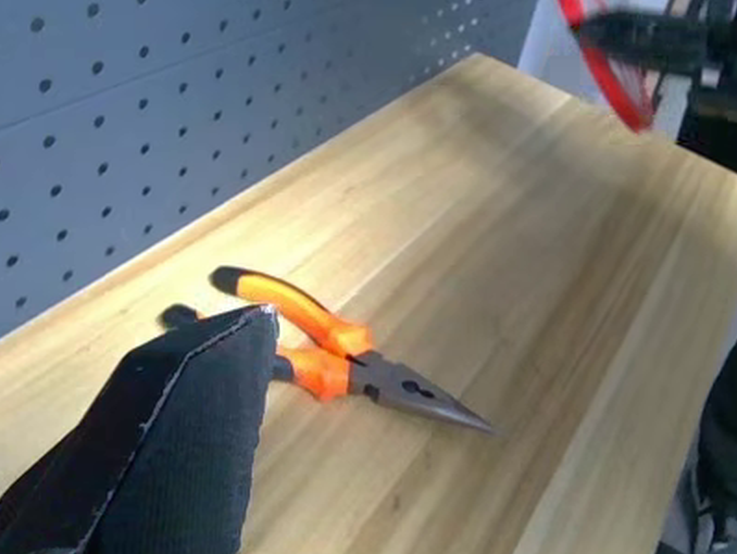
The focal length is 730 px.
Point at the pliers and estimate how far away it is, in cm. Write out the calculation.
Position in the image: (343, 365)
Endpoints: (326, 400), (367, 328)
Apparent span = √((367 - 326)² + (400 - 328)²) = 83 px
True span ≈ 4.1 cm
Distance = focal length · true span / apparent span = 730 · 4.1 / 83 = 36.1 cm
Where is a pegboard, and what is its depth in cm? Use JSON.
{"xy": [93, 69], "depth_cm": 30.3}
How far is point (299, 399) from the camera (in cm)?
34.0
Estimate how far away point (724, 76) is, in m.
0.375
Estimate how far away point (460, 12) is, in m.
0.605
